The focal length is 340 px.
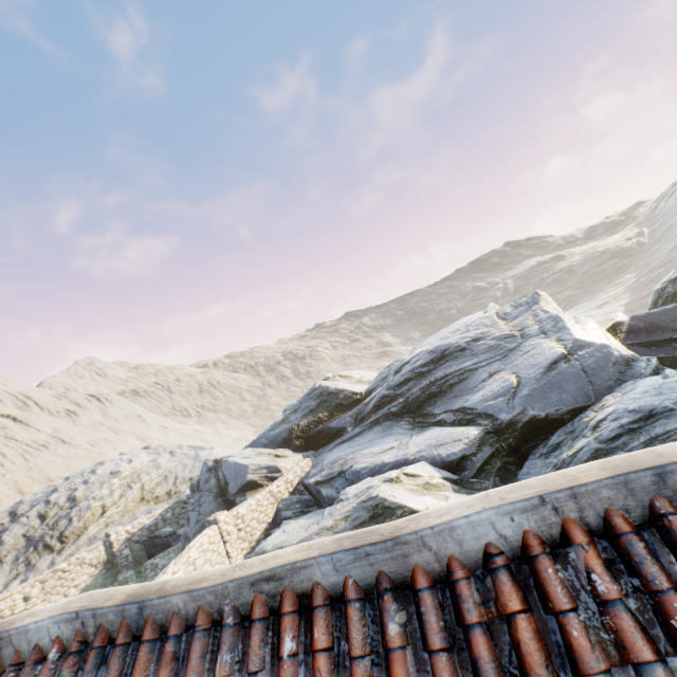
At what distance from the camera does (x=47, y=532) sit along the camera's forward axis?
2066 cm

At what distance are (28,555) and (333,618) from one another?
27684mm

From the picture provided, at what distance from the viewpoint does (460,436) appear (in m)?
11.9

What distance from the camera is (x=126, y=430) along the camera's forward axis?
234 feet

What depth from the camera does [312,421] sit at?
22.3 m

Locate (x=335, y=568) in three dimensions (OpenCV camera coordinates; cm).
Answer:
(-1, 124, 183)

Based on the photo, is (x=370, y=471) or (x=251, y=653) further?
(x=370, y=471)

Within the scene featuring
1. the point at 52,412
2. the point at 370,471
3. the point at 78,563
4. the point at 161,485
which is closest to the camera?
the point at 370,471

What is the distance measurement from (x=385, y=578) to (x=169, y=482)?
2896 centimetres

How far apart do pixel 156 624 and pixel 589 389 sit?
13.7m

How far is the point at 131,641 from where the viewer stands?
205 cm

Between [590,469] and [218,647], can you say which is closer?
[590,469]

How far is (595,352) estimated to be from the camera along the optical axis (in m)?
12.3

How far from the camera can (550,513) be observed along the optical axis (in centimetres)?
160

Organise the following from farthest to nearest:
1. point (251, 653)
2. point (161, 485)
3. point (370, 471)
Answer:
point (161, 485), point (370, 471), point (251, 653)

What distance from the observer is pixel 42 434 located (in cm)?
5544

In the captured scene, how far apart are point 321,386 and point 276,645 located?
855 inches

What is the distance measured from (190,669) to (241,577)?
18.1 inches

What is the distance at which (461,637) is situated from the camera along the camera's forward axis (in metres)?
1.51

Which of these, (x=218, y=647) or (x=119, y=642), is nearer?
(x=218, y=647)

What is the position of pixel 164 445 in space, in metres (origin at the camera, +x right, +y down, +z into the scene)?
(-16.10, 9.94, 31.33)

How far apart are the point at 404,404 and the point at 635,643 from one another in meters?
16.7

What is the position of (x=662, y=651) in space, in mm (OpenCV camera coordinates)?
(1195, 1152, 1248)
